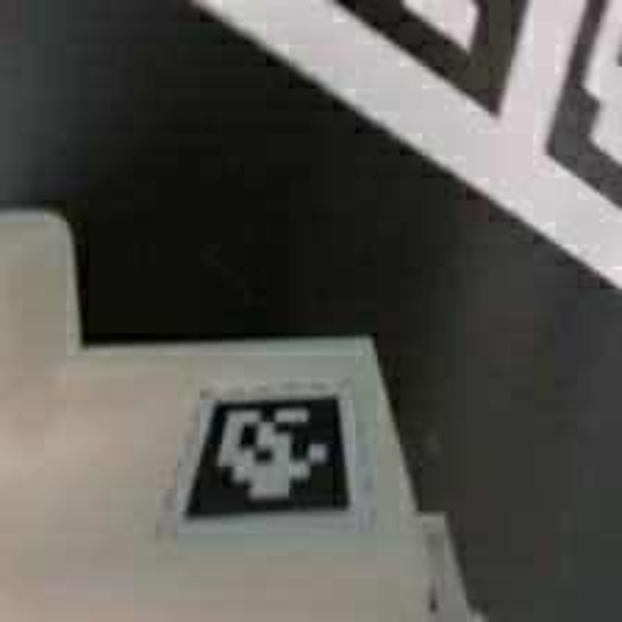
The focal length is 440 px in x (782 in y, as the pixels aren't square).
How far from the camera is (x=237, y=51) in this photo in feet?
0.359

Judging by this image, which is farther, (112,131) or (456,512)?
(456,512)

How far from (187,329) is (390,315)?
0.055 metres

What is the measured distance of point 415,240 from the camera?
0.119 m

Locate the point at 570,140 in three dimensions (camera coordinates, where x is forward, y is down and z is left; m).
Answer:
(0.119, -0.025, -0.069)

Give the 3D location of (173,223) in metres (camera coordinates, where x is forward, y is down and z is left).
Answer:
(0.114, -0.012, 0.037)

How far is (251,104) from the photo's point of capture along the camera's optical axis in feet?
0.365

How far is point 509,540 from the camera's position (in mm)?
133

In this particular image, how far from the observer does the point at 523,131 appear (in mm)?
118

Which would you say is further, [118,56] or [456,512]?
[456,512]

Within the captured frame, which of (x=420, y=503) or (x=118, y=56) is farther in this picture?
(x=420, y=503)

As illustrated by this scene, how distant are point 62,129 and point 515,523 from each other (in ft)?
0.457

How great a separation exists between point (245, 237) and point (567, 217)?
8.8 cm

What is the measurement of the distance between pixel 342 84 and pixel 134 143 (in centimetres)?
5.3

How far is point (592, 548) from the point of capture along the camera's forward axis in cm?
13.6

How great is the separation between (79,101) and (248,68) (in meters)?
0.042

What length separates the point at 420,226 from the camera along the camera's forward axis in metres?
0.119

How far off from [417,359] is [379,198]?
0.028 meters

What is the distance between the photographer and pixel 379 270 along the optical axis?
0.392 feet

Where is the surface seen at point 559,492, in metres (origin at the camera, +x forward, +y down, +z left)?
(0.133, 0.032, -0.073)

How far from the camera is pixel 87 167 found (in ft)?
0.362
